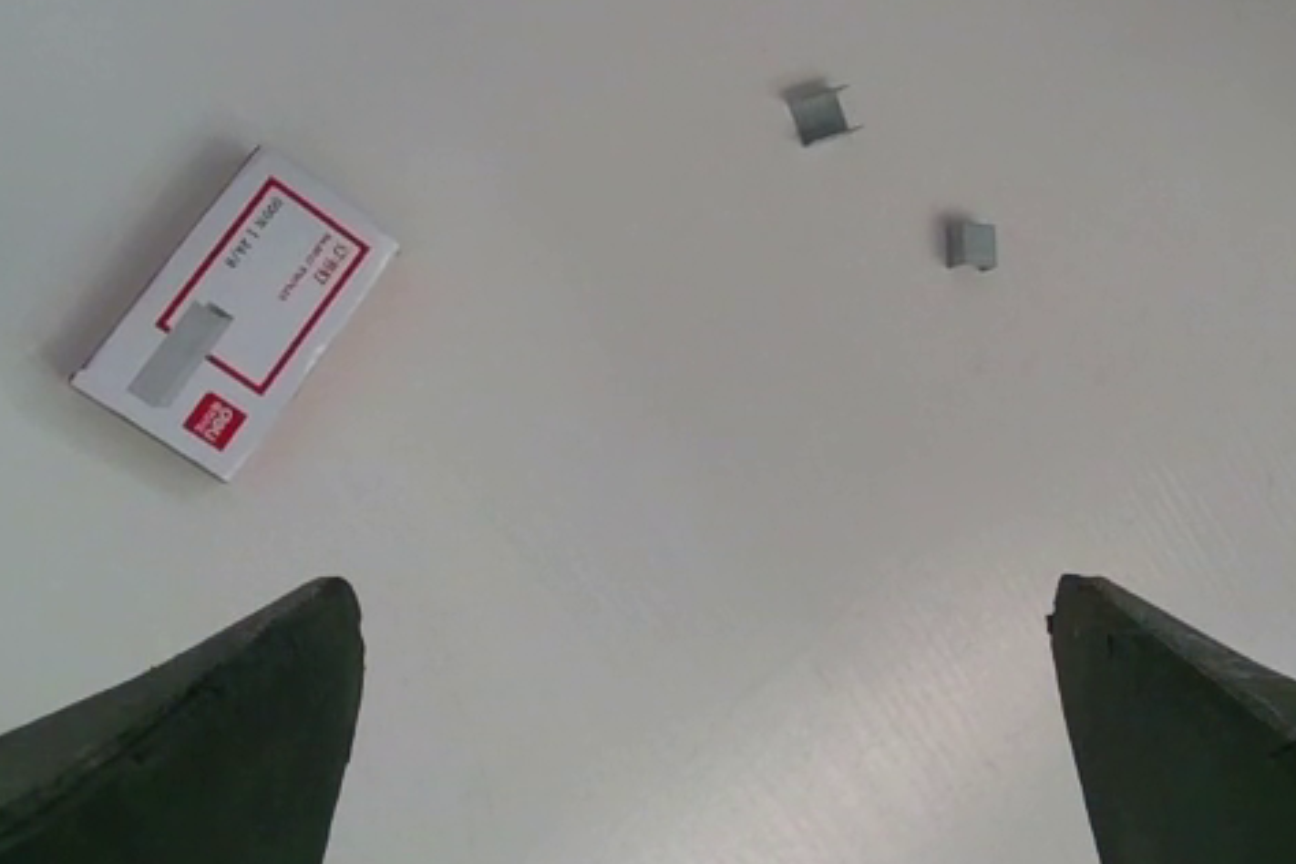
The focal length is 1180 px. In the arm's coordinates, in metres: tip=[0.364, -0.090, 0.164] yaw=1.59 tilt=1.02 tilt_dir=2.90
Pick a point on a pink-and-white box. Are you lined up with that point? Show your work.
Pink-and-white box: pixel (236, 307)
Spot straight below the gripper: (472, 591)
Offset right in the picture ~ -0.057 m
Offset up in the picture ~ 0.063 m
Picture right, in the arm's axes = (cos(yaw), sin(yaw)) = (cos(1.59), sin(1.59)) = (-0.019, 1.000)
Picture up, in the arm's axes = (-sin(yaw), cos(yaw)) = (-1.000, -0.019)
Move = offset right * picture right + offset up * picture up = -0.057 * (-0.019, 1.000) + 0.063 * (-1.000, -0.019) = (-0.062, -0.058) m
Target = tip + move = (0.364, -0.090) + (-0.062, -0.058) = (0.302, -0.148) m
Distance to move = sqrt((-0.062)**2 + (-0.058)**2) = 0.085 m
Lined up (within 0.02 m)? 0.085 >= 0.02, so no
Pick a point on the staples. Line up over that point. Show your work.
Staples: pixel (810, 110)
Spot straight below the gripper: (472, 591)
Offset right in the picture ~ 0.095 m
Offset up in the picture ~ 0.136 m
Picture right, in the arm's axes = (cos(yaw), sin(yaw)) = (cos(1.59), sin(1.59)) = (-0.019, 1.000)
Picture up, in the arm's axes = (-sin(yaw), cos(yaw)) = (-1.000, -0.019)
Move = offset right * picture right + offset up * picture up = 0.095 * (-0.019, 1.000) + 0.136 * (-1.000, -0.019) = (-0.138, 0.092) m
Target = tip + move = (0.364, -0.090) + (-0.138, 0.092) = (0.226, 0.002) m
Distance to move = sqrt((-0.138)**2 + 0.092**2) = 0.166 m
Already lined up (within 0.02 m)? 0.166 >= 0.02, so no
